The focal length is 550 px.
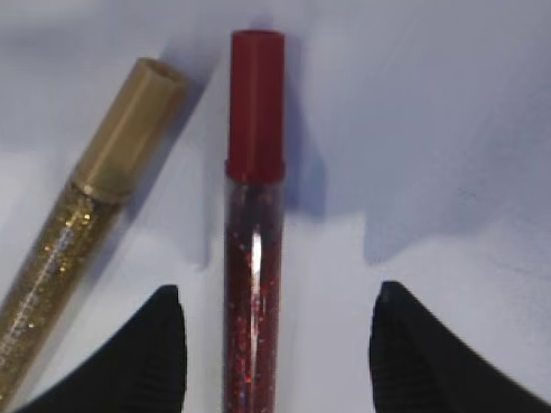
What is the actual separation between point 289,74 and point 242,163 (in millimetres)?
24

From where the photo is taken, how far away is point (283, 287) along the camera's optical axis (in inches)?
5.80

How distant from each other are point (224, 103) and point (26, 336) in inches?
3.04

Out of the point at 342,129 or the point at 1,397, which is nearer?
the point at 342,129

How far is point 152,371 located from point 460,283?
0.087 meters

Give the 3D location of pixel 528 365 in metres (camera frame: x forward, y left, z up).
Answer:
(0.154, -0.070, -0.044)

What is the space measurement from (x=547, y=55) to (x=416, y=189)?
1.63 inches

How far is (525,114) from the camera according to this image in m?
0.126

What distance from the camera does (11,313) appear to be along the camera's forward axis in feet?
0.455

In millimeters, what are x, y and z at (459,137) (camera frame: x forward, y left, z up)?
(129, -44, 16)

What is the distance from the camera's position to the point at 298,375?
0.520ft

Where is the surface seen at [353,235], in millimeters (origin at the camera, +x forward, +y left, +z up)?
(141, -20, -7)

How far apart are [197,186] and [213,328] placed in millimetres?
42

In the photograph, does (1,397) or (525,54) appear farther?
(1,397)

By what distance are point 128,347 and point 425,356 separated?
0.048m

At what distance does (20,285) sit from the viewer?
0.446ft

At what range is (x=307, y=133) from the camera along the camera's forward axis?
0.130 metres

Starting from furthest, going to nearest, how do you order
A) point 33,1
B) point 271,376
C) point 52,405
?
point 271,376 > point 33,1 > point 52,405

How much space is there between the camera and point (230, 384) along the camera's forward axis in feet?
0.470

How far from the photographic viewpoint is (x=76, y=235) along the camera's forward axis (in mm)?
129

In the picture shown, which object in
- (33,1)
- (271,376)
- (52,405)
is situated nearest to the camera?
(52,405)

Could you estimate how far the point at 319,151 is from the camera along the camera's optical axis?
0.132 meters

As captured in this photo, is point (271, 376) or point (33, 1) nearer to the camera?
point (33, 1)
